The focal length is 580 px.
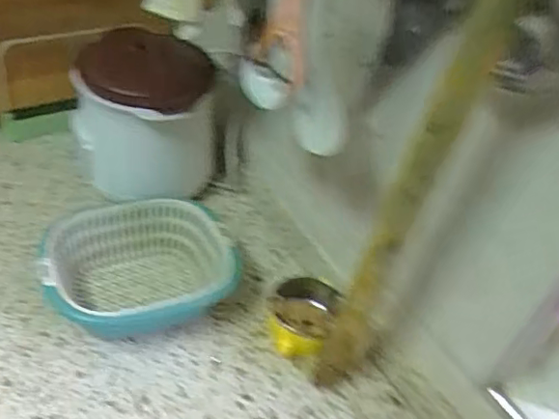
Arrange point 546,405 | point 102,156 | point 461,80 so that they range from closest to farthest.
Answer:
1. point 461,80
2. point 546,405
3. point 102,156

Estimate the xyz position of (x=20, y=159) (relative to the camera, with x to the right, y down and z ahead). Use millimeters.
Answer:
(-429, -83, 920)

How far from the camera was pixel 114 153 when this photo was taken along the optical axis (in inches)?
32.37

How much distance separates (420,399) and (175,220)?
382 millimetres

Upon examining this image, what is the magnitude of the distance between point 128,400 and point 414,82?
46.1cm

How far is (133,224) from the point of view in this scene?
0.776 metres

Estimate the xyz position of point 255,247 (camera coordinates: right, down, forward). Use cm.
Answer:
(-3.8, 5.8, 86.8)

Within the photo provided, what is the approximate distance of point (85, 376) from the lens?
645 millimetres

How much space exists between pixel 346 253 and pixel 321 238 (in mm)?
52

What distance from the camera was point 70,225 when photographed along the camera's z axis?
73.2cm

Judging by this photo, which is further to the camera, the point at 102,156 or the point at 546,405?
the point at 102,156

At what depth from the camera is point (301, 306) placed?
742 mm

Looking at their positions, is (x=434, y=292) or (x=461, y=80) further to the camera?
(x=434, y=292)

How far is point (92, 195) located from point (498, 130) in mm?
584

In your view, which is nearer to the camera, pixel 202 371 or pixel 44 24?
pixel 202 371

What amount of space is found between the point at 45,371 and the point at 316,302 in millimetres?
349

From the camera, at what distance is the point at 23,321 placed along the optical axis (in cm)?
68.8

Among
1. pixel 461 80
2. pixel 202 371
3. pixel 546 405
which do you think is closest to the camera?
pixel 461 80

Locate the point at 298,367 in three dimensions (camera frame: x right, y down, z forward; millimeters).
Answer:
(22, 193, 704)

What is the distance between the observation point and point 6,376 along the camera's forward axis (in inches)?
24.58

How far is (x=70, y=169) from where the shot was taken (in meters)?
0.911

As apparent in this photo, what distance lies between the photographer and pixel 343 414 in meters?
0.668

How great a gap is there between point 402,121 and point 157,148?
0.334m
